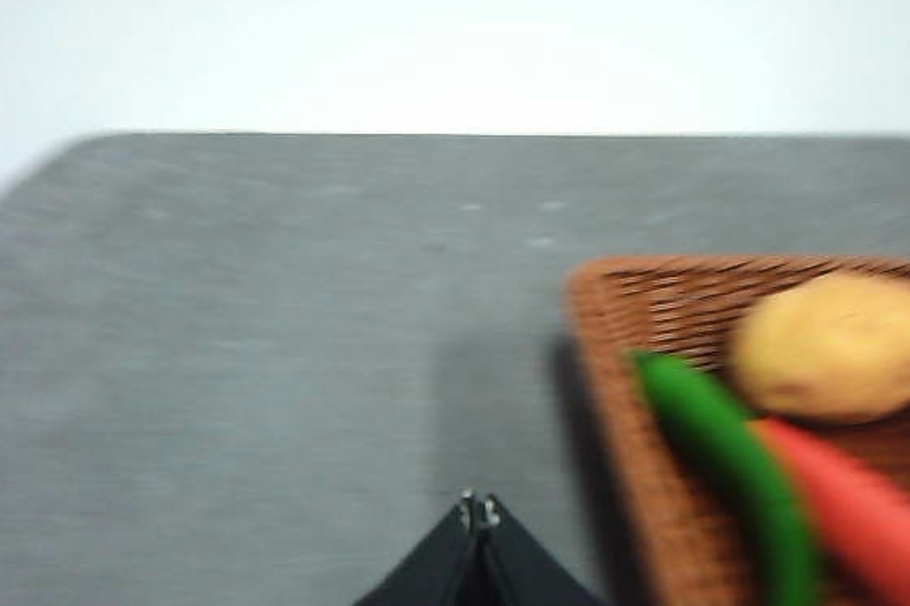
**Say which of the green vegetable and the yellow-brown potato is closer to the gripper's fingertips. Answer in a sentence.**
From the fingertips, the nearer of the green vegetable and the yellow-brown potato is the green vegetable.

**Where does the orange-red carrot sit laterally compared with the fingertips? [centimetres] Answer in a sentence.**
The left/right displacement of the orange-red carrot relative to the tool tip is 13.4 centimeters right.

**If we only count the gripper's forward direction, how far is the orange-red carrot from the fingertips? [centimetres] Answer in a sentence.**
For the fingertips to be even with the orange-red carrot, the arm must advance 10.4 centimeters.

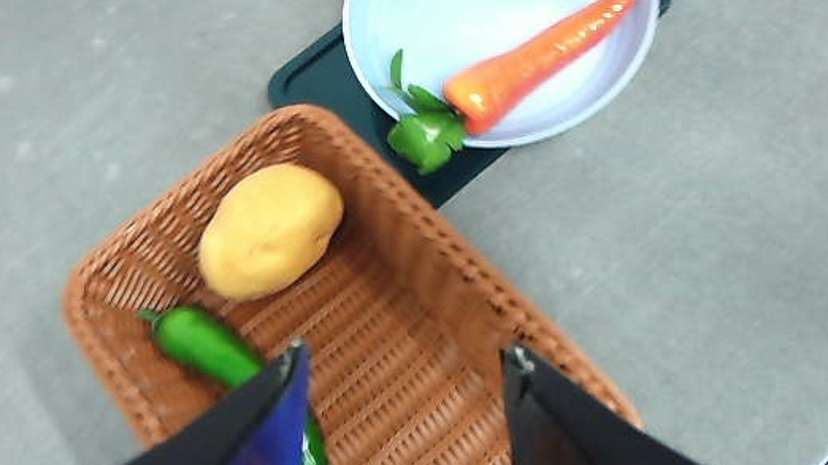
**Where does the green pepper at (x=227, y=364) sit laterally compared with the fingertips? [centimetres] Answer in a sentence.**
The left/right displacement of the green pepper at (x=227, y=364) relative to the tool tip is 10.1 centimeters left.

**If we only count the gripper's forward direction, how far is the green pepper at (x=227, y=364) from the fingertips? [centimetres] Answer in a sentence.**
For the fingertips to be even with the green pepper at (x=227, y=364), the arm must advance 24.6 centimeters.

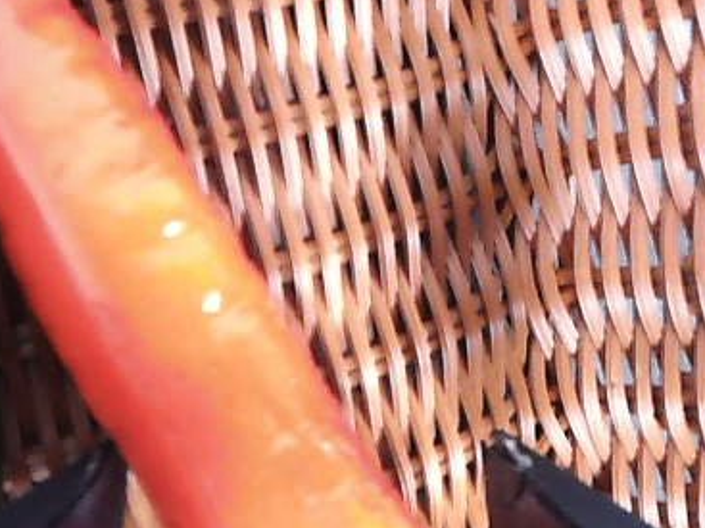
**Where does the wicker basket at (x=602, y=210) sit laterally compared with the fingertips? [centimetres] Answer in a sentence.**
The left/right displacement of the wicker basket relative to the tool tip is 4.9 centimeters right.

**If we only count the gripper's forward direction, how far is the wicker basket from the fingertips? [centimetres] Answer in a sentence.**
For the fingertips to be even with the wicker basket, the arm must advance 3.8 centimeters.

